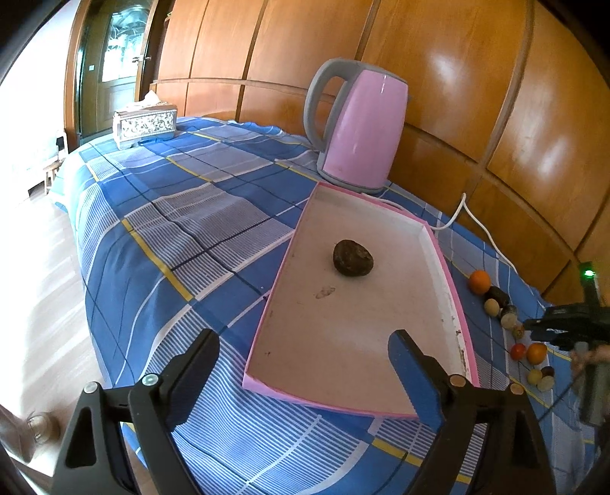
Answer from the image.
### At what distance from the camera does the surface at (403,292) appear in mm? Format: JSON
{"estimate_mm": 246}

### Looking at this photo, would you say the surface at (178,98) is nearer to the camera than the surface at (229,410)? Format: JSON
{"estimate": false}

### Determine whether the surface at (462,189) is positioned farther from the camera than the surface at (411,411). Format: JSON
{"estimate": true}

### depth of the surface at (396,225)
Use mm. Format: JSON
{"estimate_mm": 347}

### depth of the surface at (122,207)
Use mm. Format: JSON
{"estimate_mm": 243}

